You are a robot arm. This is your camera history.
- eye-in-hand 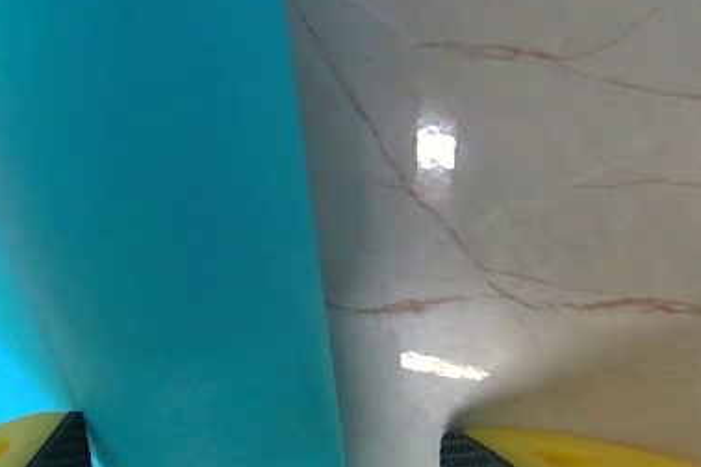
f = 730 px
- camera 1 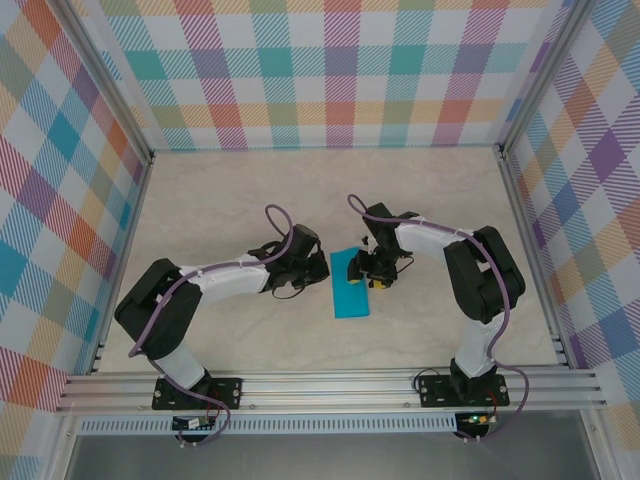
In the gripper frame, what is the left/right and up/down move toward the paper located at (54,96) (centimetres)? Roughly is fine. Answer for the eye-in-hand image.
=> Left 2 cm, up 5 cm.
